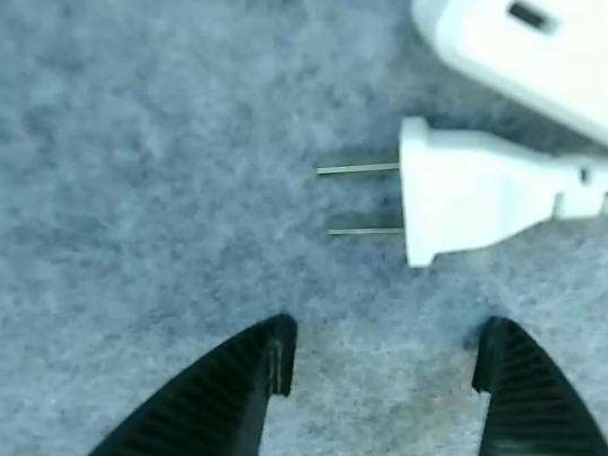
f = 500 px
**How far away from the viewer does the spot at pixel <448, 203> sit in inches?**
~3.5 inches

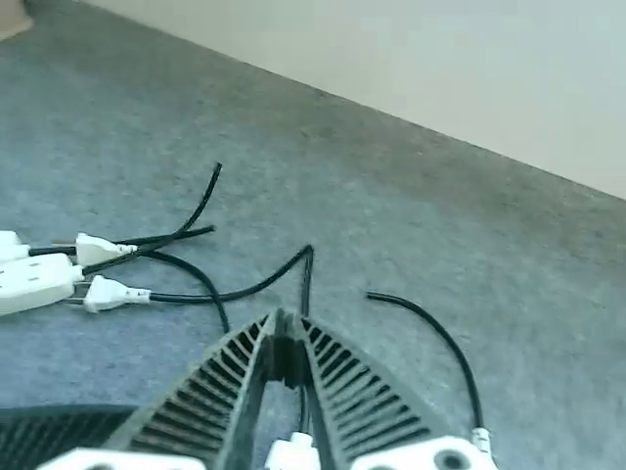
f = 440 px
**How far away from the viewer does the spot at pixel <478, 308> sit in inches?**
~12.9 inches

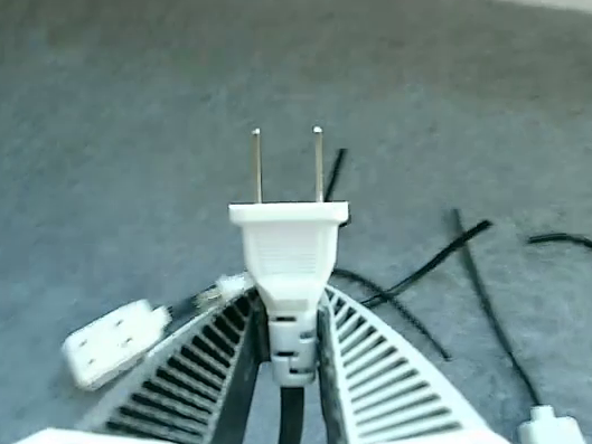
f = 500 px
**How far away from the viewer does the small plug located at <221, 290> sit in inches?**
~13.0 inches

